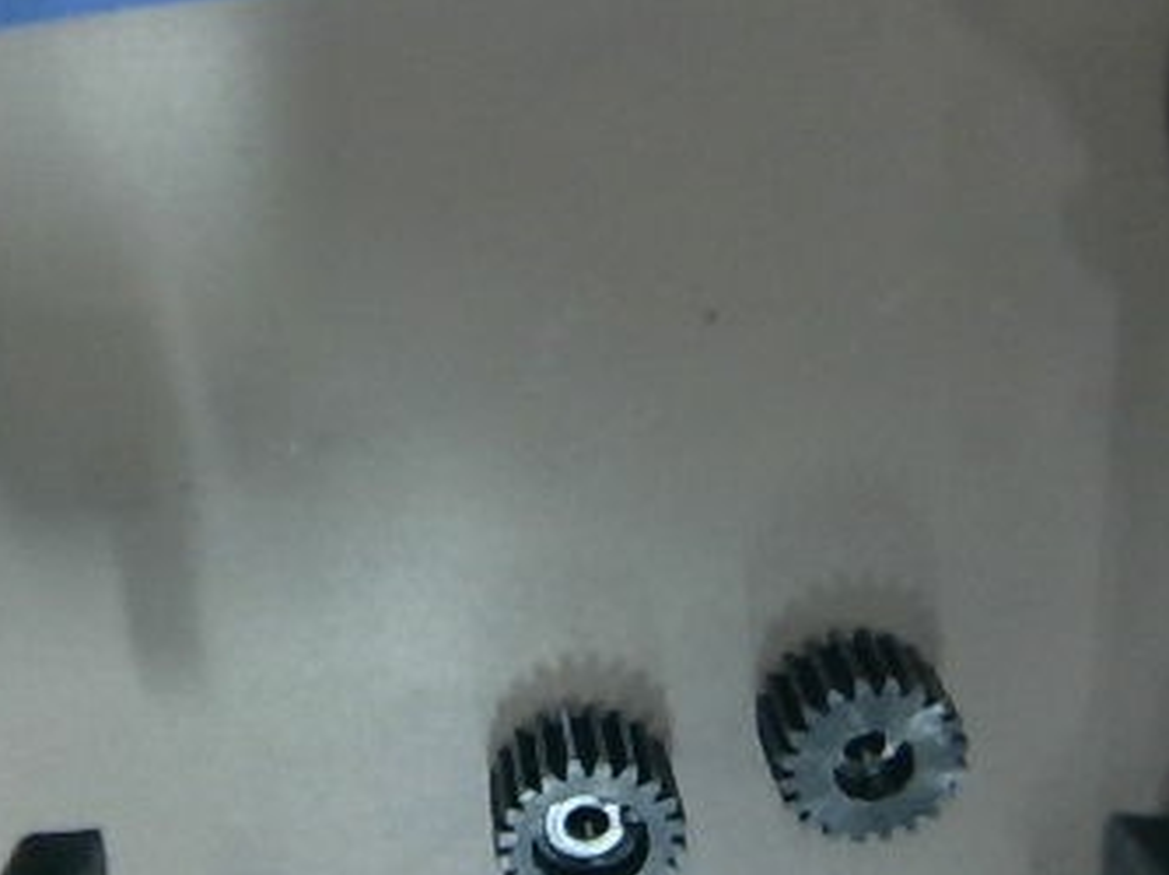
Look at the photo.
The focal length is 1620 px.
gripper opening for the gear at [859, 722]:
2.1 centimeters
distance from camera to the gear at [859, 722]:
17.8 centimeters
